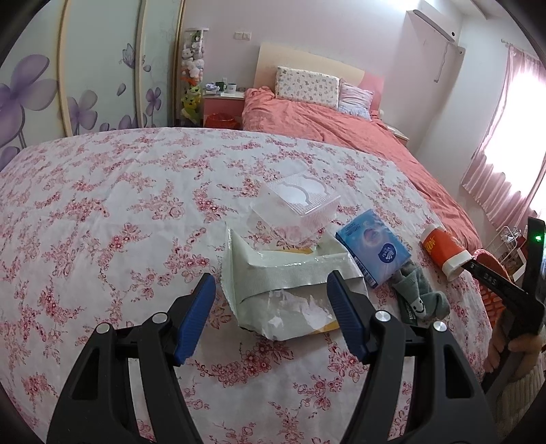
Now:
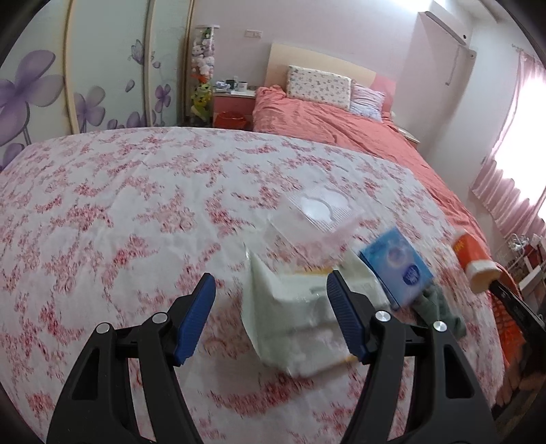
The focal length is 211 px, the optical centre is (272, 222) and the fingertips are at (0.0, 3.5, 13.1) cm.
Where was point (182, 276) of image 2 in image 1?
[171, 256]
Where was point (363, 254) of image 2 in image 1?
[340, 235]
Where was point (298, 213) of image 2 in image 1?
[278, 201]
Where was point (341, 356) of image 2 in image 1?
[318, 327]
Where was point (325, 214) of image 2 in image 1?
[302, 199]
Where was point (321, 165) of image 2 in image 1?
[303, 158]
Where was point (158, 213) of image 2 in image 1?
[150, 204]
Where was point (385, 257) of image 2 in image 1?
[360, 237]
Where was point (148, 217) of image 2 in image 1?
[141, 207]
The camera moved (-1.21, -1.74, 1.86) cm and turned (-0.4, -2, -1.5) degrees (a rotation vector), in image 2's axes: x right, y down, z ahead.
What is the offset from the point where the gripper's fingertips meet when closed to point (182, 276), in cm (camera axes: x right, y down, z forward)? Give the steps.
Same point in image 1: (171, 256)
Lens distortion: small
With the camera's turn undone = (171, 256) rotated by (0.4, 2, 1.5) degrees = (179, 251)
Parallax in y = 251 - 276 = -25 px
Pixels from centre = 251 - 222 = 29 px
Depth = (focal length * move down - pixels from centre * move ahead) / parallax = (211 * (-1.74) - 29 * 1.86) / (-25) = (-367.14 - 53.94) / (-25) = -421.08 / (-25) = 16.8 cm
Right of the camera ≈ -7.8 cm
Down from the camera ≈ 4.7 cm
Offset = (right, down, depth) - fingertips = (-7.8, 4.7, 16.8) - (0.0, 3.5, 13.1) = (-7.8, 1.2, 3.7) cm
If I closed now, would that point be between the fingertips? no
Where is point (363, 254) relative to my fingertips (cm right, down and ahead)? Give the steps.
Same point in image 1: (340, 235)
Lens distortion: too large to triangulate
Depth by eye ≈ 19.4 cm
Right of the camera ≈ 9.1 cm
Down from the camera ≈ 3.1 cm
Offset = (right, down, depth) - fingertips = (9.1, 3.1, 19.4) - (0.0, 3.5, 13.1) = (9.1, -0.4, 6.3) cm
If I closed now, would that point be between the fingertips? no
